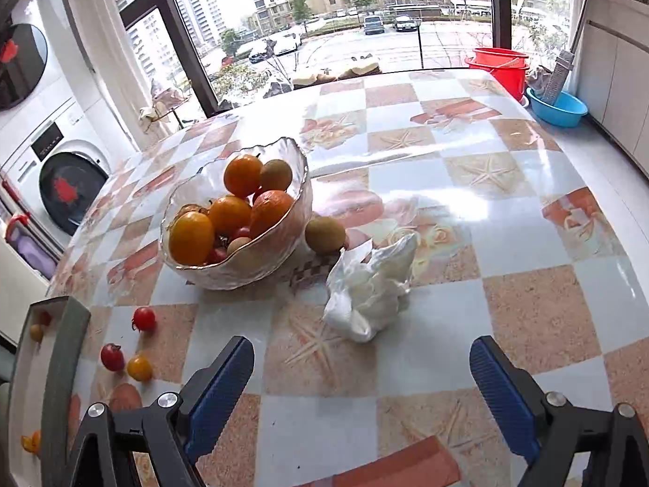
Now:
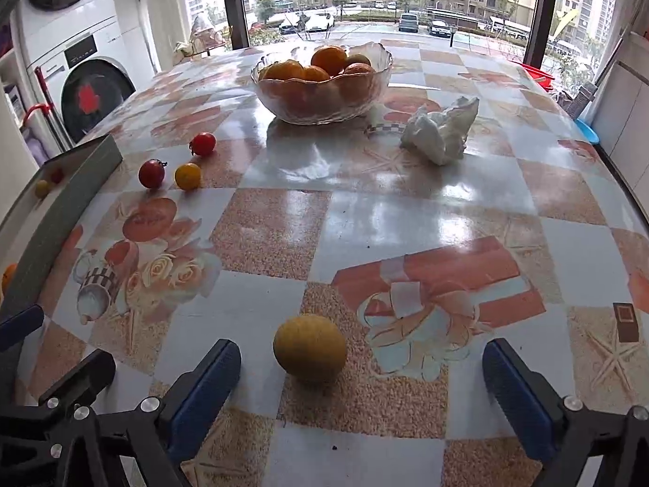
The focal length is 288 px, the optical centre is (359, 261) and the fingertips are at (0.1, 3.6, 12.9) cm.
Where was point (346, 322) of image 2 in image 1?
out of view
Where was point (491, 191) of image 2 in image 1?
[440, 359]
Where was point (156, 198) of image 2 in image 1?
[124, 382]
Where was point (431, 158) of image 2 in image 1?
[355, 339]
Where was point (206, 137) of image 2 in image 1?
[144, 314]
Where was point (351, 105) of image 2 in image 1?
[270, 256]
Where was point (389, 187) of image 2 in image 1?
[316, 383]
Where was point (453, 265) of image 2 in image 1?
[382, 482]
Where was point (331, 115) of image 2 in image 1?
[252, 275]
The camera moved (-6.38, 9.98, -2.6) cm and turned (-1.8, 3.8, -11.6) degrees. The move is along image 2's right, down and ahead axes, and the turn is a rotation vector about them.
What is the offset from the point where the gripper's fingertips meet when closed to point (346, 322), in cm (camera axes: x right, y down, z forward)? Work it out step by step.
In image 1: out of view, so can't triangulate
Depth ≈ 12.1 cm
Right of the camera = (x − centre x) × depth / focal length = (346 − 359) × 12.1 / 288 = -0.5 cm
Down from the camera = (y − centre y) × depth / focal length = (322 − 261) × 12.1 / 288 = 2.6 cm
From the fingertips = (right, down, depth) − fingertips = (-0.5, 2.6, 12.1) − (0.1, 3.6, 12.9) = (-0.6, -1.0, -0.8) cm
If I closed now, would that point be between the fingertips? maybe
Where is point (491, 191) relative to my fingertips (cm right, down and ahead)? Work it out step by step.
In image 1: (440, 359)
Lens distortion: too large to triangulate
Depth ≈ 16.9 cm
Right of the camera ≈ 8.5 cm
Down from the camera ≈ -4.6 cm
From the fingertips = (right, down, depth) − fingertips = (8.5, -4.6, 16.9) − (0.1, 3.6, 12.9) = (8.4, -8.2, 4.0) cm
If I closed now, would that point be between the fingertips? no
